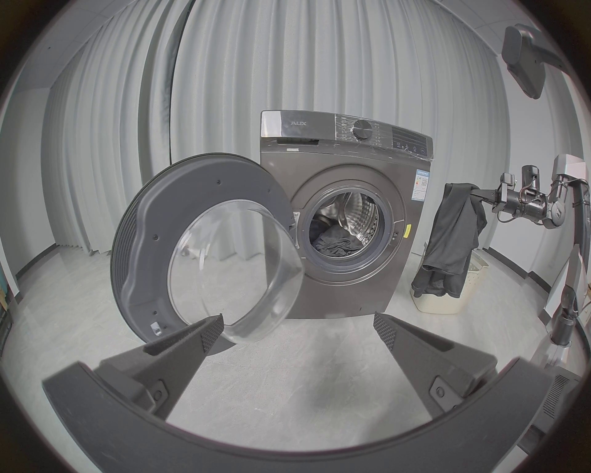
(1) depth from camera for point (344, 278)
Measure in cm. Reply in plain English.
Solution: The z-distance from the camera to point (344, 278) is 62.4 cm.
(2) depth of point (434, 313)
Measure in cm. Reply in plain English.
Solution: The estimated depth of point (434, 313) from the camera is 69.0 cm.
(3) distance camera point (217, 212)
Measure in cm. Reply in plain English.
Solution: From the viewpoint of this photo, point (217, 212) is 25.0 cm away.
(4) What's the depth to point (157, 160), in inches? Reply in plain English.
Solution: Along the camera's viewing axis, point (157, 160) is 31.9 in out.
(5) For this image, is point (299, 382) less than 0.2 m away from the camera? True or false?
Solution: false
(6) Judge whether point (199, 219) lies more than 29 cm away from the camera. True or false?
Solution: false
